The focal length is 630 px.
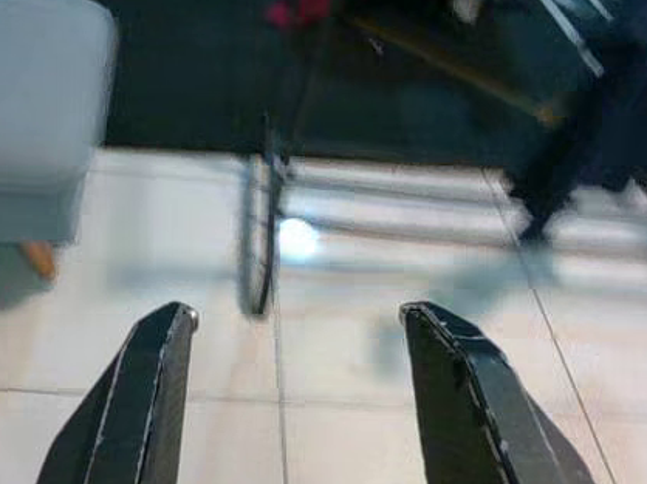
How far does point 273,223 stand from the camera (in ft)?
3.713

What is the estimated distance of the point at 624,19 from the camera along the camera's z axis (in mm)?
942

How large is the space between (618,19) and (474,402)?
3.332 ft

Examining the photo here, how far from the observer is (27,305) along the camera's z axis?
3.492 feet

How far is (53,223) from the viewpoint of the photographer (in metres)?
0.956

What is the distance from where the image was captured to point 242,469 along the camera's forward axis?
96.6cm

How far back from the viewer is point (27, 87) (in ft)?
3.036

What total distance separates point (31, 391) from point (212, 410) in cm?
29.1

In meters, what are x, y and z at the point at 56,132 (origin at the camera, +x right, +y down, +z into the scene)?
(-0.388, -0.161, 0.884)

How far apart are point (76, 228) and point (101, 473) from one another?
40.02 inches

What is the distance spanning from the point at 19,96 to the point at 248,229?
52.9 centimetres

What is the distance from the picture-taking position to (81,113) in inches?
36.65

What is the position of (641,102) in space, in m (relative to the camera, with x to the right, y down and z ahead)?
(0.471, -0.208, 0.985)

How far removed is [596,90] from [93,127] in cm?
77.3

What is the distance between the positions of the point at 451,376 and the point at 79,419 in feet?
0.166

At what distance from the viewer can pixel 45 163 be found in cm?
86.1

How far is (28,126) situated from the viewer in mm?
873

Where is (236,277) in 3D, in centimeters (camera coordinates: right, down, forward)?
(-16.9, 6.8, 120.6)
